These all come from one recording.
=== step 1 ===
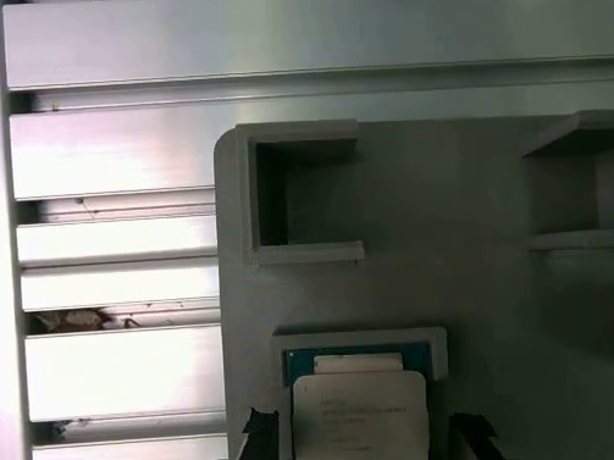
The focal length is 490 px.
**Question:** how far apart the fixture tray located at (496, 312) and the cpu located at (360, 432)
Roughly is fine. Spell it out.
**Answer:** sixty-three millimetres

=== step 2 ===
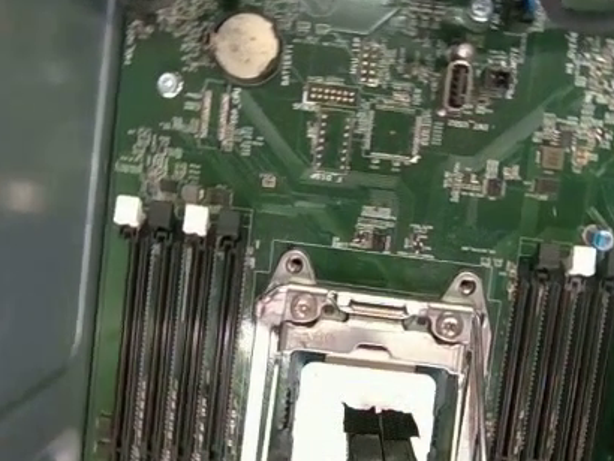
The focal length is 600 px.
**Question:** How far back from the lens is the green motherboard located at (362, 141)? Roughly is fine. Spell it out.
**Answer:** one hundred ninety-one millimetres

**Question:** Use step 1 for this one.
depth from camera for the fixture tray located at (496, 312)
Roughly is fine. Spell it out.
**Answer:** one hundred sixty-six millimetres

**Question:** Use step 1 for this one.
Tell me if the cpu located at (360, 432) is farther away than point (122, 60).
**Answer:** no

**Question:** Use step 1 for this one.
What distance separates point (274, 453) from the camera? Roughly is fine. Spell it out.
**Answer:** one hundred thirty-seven millimetres

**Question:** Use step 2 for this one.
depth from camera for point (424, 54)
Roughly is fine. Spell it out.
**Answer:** one hundred eighty-six millimetres

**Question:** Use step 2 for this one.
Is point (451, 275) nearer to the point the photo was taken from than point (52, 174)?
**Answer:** no

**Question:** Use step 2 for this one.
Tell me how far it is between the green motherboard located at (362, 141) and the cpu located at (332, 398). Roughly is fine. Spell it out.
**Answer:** eighty-two millimetres

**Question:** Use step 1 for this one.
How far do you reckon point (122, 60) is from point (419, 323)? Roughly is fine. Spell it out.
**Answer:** one hundred forty-two millimetres

